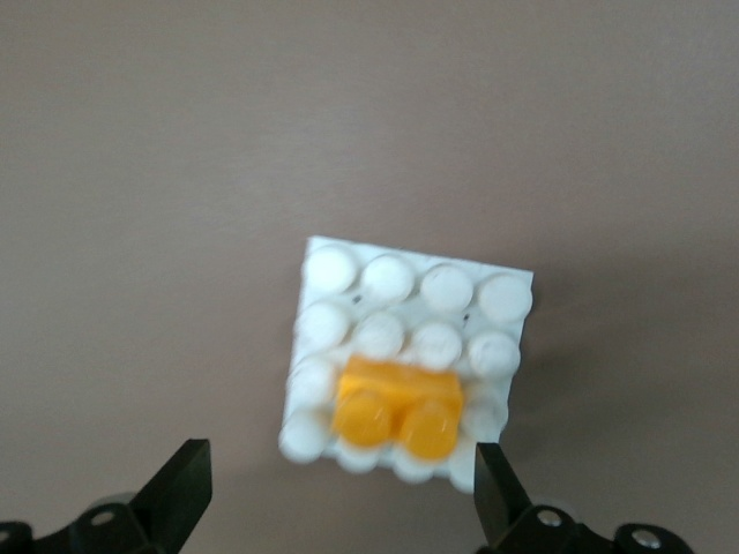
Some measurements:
1. how much distance between gripper fingers and the yellow block at pixel (388, 401)
Report lengths in cm.
5.7 centimeters.
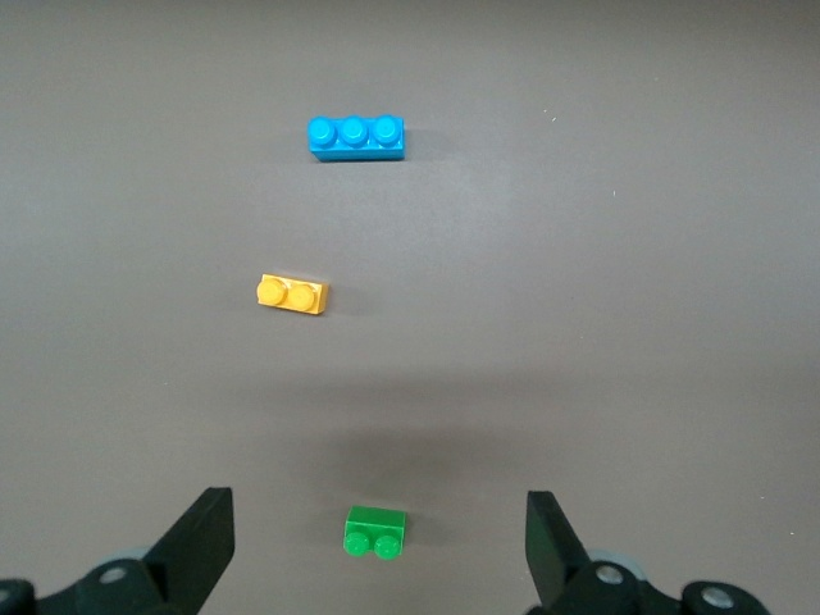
2. how much distance between gripper fingers and the yellow block at pixel (300, 295)
Report lengths in cm.
36.0 centimeters.
